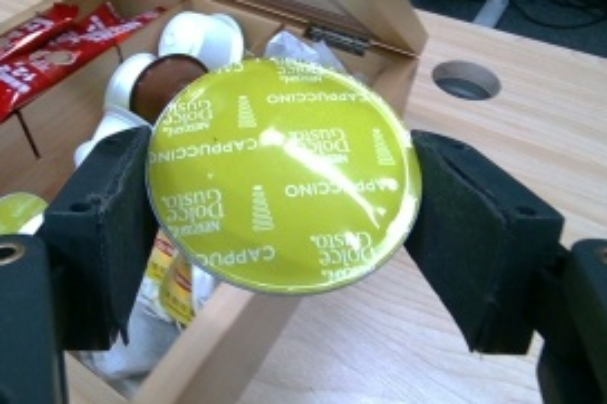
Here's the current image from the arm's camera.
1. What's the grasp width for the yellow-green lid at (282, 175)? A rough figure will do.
About 47 mm.
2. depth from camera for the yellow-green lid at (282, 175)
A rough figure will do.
Looks like 81 mm.
